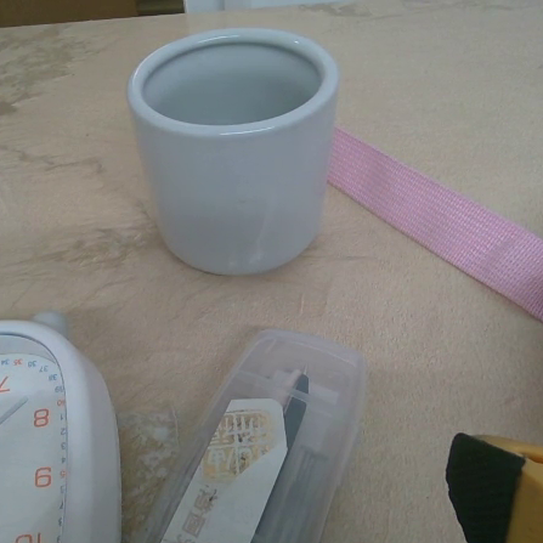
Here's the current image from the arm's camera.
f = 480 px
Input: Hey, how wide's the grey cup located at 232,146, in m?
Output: Roughly 0.070 meters.
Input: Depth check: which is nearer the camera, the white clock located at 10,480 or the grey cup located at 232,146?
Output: The white clock.
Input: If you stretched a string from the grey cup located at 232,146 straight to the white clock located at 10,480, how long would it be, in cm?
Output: Roughly 11.7 centimeters.
